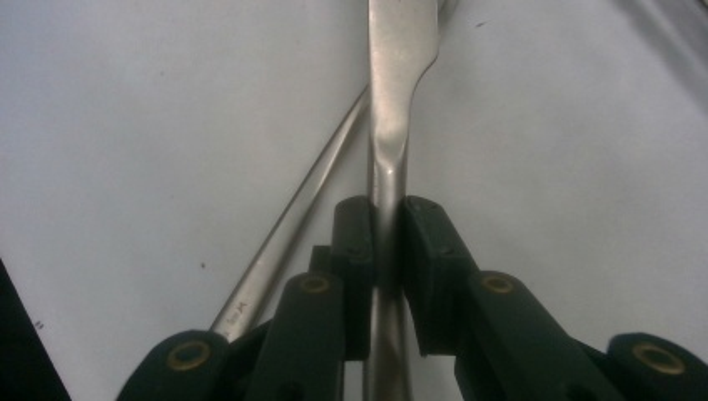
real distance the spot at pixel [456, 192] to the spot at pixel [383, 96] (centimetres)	5.5
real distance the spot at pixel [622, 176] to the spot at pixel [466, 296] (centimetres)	10.1
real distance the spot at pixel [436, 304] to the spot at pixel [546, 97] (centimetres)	10.1
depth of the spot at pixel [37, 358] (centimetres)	12.5
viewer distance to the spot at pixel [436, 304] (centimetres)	7.0
